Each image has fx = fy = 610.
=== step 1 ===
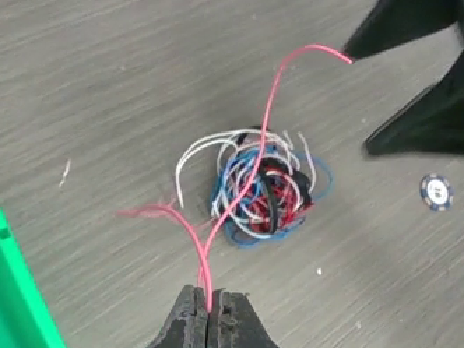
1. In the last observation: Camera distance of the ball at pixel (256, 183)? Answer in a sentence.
From the lens, the ball at pixel (256, 183) is about 0.525 m away.
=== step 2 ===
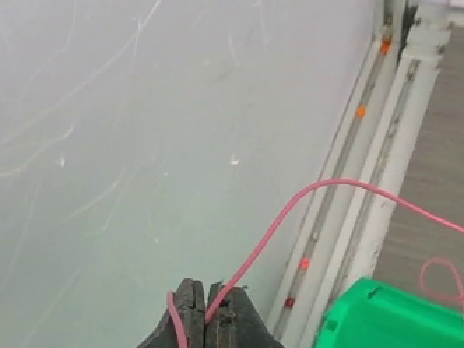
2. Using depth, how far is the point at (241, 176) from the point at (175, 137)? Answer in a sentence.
A straight line from the point at (241, 176) to the point at (175, 137) would be 0.095 m long.
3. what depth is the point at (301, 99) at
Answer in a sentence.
The point at (301, 99) appears at a camera distance of 0.454 m.
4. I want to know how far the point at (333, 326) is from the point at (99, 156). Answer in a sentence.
Taking depth into account, the point at (333, 326) and the point at (99, 156) are 0.217 m apart.
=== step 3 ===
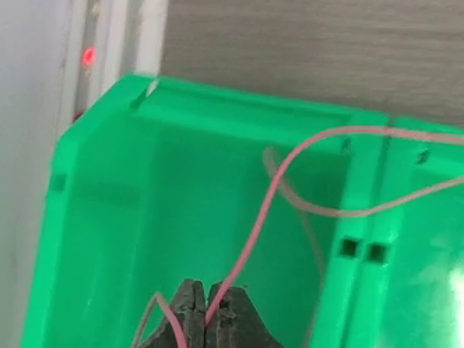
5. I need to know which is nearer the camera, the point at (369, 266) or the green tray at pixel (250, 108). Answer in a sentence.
In this photo, of the point at (369, 266) and the green tray at pixel (250, 108), the one closer to the camera is the point at (369, 266).
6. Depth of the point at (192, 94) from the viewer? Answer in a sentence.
The distance between the lens and the point at (192, 94) is 0.269 m.
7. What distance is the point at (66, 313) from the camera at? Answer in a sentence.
In camera coordinates, the point at (66, 313) has a depth of 0.242 m.
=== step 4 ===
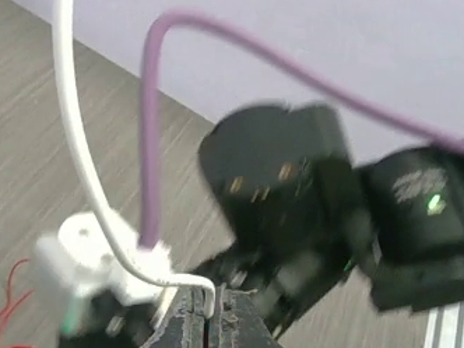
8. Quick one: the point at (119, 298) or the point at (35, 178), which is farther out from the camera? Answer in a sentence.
Of the point at (35, 178) and the point at (119, 298), the one with the larger depth is the point at (35, 178).
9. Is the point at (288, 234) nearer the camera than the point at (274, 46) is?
Yes.
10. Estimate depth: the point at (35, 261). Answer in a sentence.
The camera is separated from the point at (35, 261) by 0.257 m.
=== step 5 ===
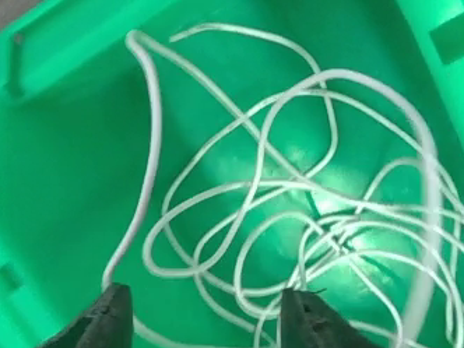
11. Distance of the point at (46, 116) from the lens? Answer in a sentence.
Relative to the camera, the point at (46, 116) sits at a depth of 0.173 m.
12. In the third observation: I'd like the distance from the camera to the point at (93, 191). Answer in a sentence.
The point at (93, 191) lies at roughly 0.249 m from the camera.
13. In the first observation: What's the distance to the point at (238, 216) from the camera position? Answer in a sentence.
Judging by eye, the point at (238, 216) is 0.525 m from the camera.
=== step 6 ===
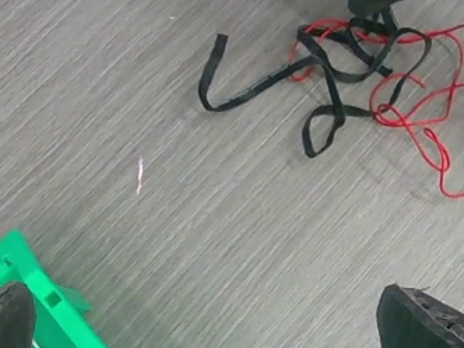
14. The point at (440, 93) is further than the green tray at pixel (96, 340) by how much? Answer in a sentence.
Depth-wise, the point at (440, 93) exceeds the green tray at pixel (96, 340) by 0.129 m.
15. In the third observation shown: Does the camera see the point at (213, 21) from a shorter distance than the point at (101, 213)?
No.
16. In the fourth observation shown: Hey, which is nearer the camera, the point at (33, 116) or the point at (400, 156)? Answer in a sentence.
Of the point at (33, 116) and the point at (400, 156), the one in front from the camera's view is the point at (400, 156).
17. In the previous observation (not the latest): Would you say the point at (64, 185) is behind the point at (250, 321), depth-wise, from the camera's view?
No.
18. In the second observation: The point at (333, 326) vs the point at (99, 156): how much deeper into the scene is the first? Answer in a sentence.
Subtracting the depth of the point at (99, 156) from that of the point at (333, 326) gives 0.148 m.
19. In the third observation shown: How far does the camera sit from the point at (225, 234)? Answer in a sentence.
The point at (225, 234) appears at a camera distance of 0.295 m.
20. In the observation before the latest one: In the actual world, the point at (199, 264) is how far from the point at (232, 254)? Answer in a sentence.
Measured in 3D, the distance from the point at (199, 264) to the point at (232, 254) is 0.012 m.
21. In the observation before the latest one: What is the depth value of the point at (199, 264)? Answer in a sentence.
Judging by eye, the point at (199, 264) is 0.204 m from the camera.
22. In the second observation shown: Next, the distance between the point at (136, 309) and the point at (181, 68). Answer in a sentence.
The estimated distance from the point at (181, 68) to the point at (136, 309) is 0.118 m.
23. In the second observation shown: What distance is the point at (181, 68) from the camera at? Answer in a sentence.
Measured from the camera, the point at (181, 68) is 0.281 m away.
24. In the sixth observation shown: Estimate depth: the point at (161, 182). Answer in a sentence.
The camera is separated from the point at (161, 182) by 0.398 m.
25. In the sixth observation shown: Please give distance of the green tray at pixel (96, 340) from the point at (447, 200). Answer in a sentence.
Between the green tray at pixel (96, 340) and the point at (447, 200), the distance is 0.249 m.
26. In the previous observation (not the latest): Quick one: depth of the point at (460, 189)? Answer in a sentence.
The point at (460, 189) appears at a camera distance of 0.189 m.
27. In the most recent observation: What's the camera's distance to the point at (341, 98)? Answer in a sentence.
The point at (341, 98) appears at a camera distance of 0.420 m.
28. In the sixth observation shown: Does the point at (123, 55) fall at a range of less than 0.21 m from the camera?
No.
